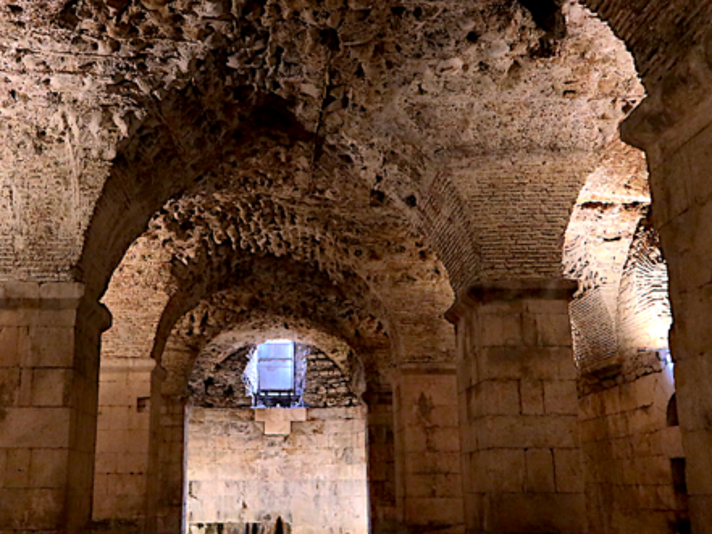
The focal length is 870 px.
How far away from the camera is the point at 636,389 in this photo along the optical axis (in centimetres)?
1040

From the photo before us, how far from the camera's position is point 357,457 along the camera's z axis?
19407 mm

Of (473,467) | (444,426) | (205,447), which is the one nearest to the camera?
(473,467)

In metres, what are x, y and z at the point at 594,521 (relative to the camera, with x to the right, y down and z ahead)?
(3.06, 3.28, 11.64)

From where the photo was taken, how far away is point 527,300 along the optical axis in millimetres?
7281

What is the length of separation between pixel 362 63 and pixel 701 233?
3564 mm

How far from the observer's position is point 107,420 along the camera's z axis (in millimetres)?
11013

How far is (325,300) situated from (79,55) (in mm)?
8153

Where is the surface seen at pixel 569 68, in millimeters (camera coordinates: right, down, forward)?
(1574, -1477, 6636)

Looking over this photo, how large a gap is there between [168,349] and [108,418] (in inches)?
147

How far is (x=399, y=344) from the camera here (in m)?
11.3

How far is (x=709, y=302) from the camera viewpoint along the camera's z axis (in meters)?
3.44

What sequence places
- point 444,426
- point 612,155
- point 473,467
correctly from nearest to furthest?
point 473,467 → point 612,155 → point 444,426

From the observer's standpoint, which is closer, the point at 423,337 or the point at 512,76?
the point at 512,76

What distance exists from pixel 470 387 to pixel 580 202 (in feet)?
10.6

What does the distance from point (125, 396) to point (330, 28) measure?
6747mm

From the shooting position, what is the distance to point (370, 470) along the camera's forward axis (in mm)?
15154

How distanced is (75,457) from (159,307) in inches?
175

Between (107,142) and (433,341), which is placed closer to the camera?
(107,142)

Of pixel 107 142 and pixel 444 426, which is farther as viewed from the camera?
pixel 444 426

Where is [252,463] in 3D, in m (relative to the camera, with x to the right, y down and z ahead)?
(-2.32, 4.40, 19.48)

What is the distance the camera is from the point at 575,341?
38.4ft

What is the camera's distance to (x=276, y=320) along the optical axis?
1576 cm
